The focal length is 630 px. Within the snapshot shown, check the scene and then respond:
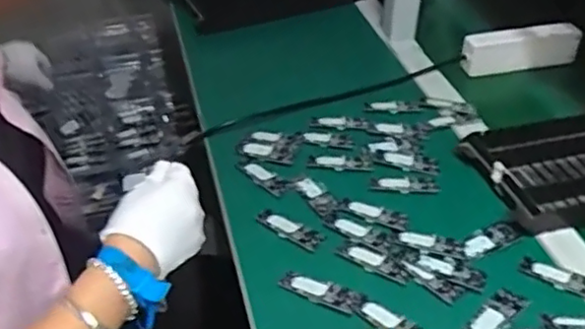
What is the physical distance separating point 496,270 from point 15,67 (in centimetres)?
81.3

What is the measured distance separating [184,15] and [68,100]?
314 mm

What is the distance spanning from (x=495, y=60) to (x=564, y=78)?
14.6 cm

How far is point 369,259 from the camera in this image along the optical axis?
613 mm

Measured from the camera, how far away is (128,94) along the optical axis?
1209 millimetres

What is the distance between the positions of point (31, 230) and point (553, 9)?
101.9cm

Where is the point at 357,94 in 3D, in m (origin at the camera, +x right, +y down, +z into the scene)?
(0.088, -0.095, 0.844)

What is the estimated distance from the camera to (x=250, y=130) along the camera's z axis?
0.782 meters

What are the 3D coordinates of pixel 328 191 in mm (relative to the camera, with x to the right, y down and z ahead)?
(39, 30, 691)

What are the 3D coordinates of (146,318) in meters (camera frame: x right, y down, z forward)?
(-0.133, 0.140, 0.565)

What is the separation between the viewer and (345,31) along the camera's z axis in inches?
43.01

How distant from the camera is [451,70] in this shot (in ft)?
3.026

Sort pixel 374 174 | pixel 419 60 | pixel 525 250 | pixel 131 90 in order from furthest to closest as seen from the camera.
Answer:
pixel 131 90 → pixel 419 60 → pixel 374 174 → pixel 525 250

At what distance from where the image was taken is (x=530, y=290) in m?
0.589

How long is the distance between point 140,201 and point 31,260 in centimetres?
10.7

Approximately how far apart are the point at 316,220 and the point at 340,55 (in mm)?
530

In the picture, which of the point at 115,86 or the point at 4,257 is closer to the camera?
the point at 4,257

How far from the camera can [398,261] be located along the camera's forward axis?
1.999ft

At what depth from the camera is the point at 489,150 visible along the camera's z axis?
2.388 ft

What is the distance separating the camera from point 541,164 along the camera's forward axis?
0.744 metres

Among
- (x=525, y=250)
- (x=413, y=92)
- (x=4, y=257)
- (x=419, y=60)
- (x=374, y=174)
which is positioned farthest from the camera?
(x=419, y=60)

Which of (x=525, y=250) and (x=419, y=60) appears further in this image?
(x=419, y=60)

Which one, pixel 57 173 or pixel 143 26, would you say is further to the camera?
pixel 143 26
